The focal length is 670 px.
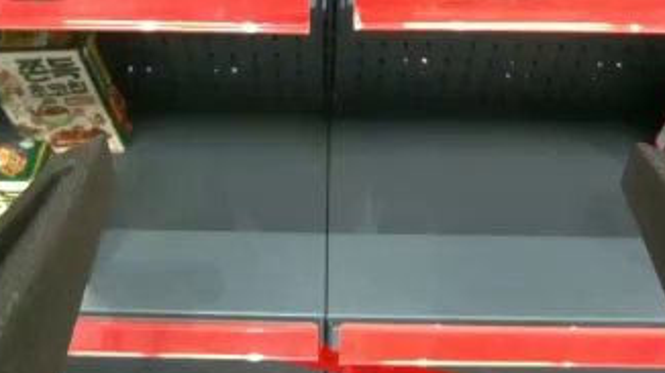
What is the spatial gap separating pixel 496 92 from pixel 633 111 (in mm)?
169

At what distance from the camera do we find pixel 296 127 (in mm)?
771

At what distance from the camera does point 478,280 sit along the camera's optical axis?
0.67 m

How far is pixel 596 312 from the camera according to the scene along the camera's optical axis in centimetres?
65.5

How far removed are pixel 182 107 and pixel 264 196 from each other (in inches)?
6.43

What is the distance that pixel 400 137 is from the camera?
77.1 cm

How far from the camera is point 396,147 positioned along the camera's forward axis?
761 mm

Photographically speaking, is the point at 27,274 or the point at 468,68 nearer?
the point at 27,274

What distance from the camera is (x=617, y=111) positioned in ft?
2.62

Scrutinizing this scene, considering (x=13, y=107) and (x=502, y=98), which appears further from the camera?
(x=502, y=98)

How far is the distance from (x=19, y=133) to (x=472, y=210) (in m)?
0.49

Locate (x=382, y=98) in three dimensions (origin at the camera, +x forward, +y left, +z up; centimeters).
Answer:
(79.5, -5.8, 10.5)

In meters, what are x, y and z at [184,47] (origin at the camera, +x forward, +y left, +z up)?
(0.725, 0.162, 0.152)

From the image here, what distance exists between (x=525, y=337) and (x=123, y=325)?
38.3cm

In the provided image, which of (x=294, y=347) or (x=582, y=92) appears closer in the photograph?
(x=294, y=347)

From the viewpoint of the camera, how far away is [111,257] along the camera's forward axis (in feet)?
2.20

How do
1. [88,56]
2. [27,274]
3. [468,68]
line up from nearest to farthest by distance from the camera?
[27,274] → [88,56] → [468,68]

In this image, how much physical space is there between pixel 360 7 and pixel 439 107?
0.50m

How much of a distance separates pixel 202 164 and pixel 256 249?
0.12 metres

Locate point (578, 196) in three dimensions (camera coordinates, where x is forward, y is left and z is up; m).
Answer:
(0.732, -0.267, -0.011)

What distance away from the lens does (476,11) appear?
0.32 metres

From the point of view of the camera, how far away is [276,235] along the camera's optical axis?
2.266ft

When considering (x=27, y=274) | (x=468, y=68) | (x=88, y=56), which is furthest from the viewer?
(x=468, y=68)
